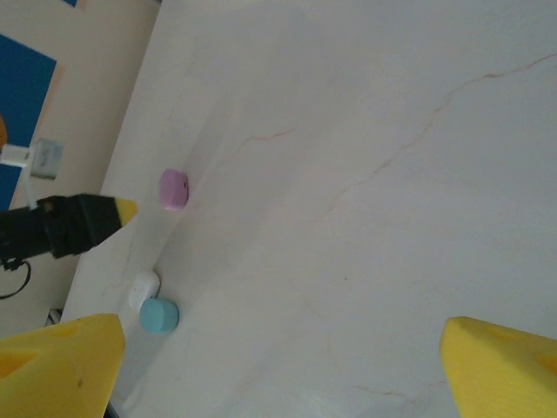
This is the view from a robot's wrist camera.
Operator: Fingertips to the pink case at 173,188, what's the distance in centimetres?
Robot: 40.0 cm
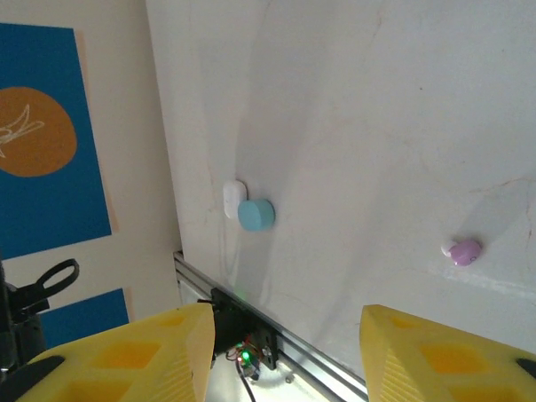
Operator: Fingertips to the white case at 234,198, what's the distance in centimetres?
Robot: 40.4 cm
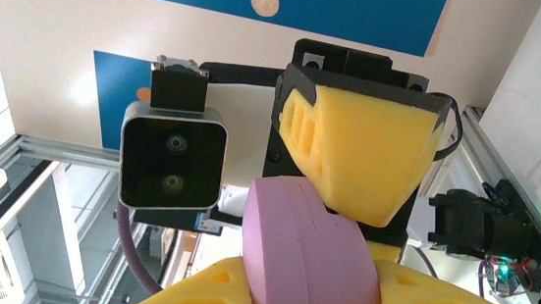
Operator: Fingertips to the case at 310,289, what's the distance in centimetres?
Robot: 2.3 cm
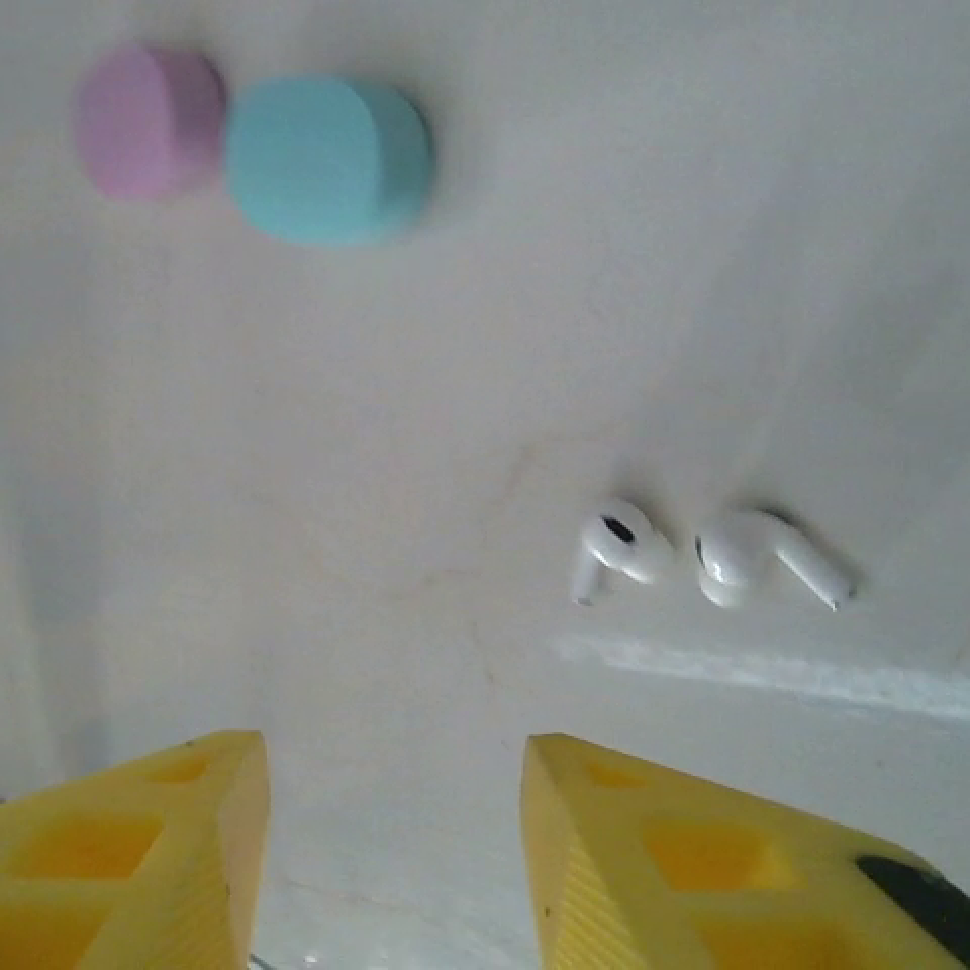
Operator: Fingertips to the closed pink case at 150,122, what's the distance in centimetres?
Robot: 21.3 cm
